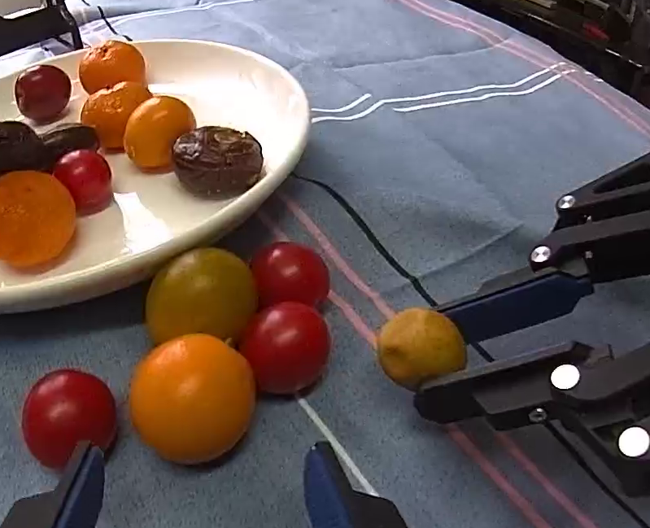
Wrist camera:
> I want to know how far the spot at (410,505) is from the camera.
141 mm
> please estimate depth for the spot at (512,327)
161 mm
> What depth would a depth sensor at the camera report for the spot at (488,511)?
141 mm
